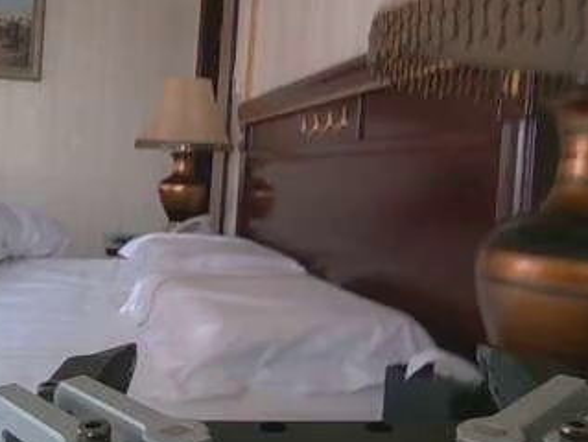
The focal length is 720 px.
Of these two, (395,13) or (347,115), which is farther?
(347,115)

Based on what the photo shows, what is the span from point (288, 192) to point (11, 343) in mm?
1115

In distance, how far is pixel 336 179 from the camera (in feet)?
5.968

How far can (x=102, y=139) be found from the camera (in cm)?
433.2

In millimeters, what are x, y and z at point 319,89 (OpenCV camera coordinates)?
(66, -346, 1882)

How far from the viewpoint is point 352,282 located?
168.5cm

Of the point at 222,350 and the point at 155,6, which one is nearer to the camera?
the point at 222,350

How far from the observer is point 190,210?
3.185m

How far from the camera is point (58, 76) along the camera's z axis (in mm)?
4236

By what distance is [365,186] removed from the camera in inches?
64.07

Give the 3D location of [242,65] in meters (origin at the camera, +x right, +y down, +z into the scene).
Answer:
(-0.229, -0.688, 3.154)

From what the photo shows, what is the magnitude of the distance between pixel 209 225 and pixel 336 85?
135.8 cm

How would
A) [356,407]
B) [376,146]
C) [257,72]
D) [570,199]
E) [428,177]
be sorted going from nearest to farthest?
[570,199] → [356,407] → [428,177] → [376,146] → [257,72]

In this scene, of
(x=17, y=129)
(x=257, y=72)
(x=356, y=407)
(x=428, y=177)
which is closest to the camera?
(x=356, y=407)

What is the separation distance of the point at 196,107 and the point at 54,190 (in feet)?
5.137

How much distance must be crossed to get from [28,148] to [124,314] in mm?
2950

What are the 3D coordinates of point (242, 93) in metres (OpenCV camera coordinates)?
(-0.225, -0.556, 3.104)

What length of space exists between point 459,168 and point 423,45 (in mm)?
607

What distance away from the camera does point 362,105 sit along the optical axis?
1.646m

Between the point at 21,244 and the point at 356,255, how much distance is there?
1.118 m

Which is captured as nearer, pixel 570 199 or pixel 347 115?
pixel 570 199

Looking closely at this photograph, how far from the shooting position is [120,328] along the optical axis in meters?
1.446

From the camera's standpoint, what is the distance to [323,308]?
120.6 centimetres
